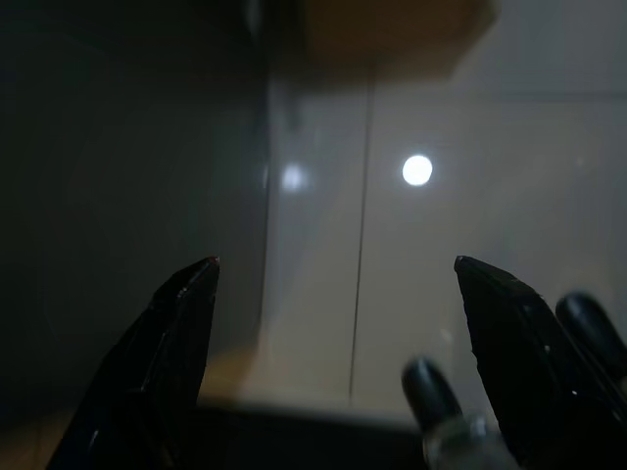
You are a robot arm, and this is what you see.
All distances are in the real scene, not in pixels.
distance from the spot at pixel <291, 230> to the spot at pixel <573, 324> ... 0.490 m
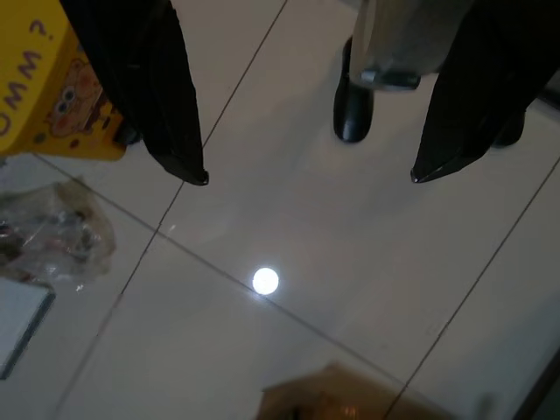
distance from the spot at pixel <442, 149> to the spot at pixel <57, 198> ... 0.725 m
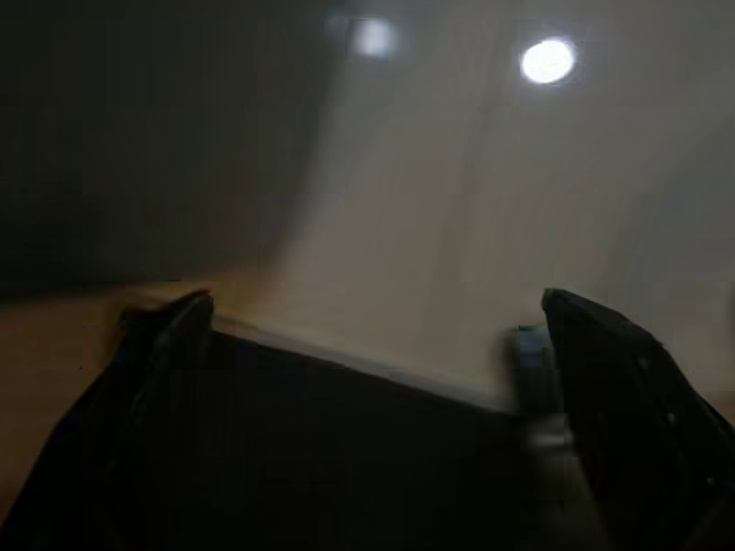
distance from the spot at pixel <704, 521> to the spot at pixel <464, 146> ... 0.642 m
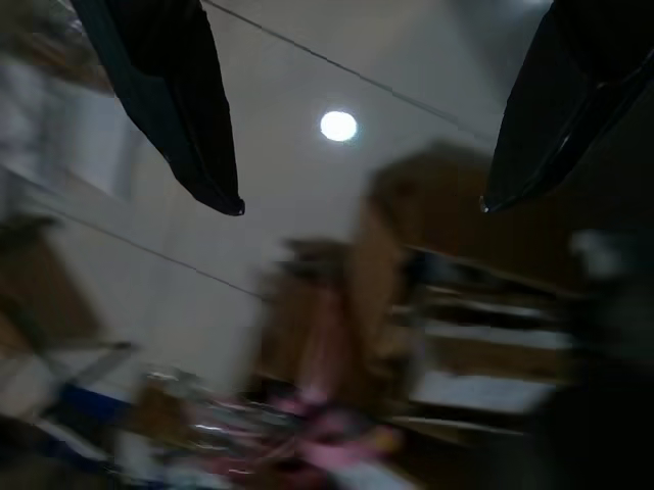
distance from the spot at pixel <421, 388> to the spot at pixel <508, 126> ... 0.760 m
